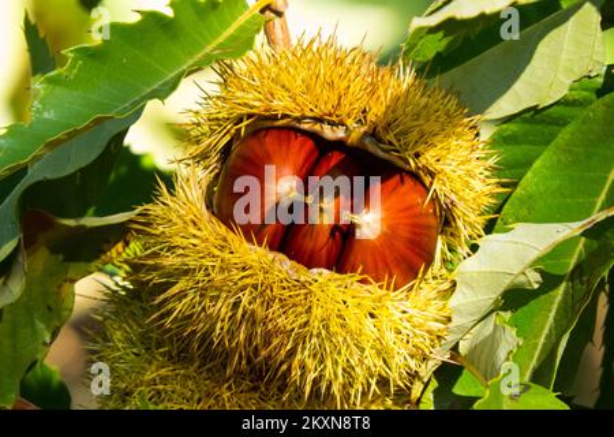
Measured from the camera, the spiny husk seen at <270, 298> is 33 cm away.
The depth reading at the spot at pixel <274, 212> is 34 cm.
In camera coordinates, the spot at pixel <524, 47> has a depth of 36 cm.
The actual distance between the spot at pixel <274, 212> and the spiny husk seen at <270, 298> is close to 2 cm.
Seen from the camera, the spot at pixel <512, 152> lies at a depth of 37 cm.
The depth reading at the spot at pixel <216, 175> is 35 cm.
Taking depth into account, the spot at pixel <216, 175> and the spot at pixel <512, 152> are 7 cm apart.
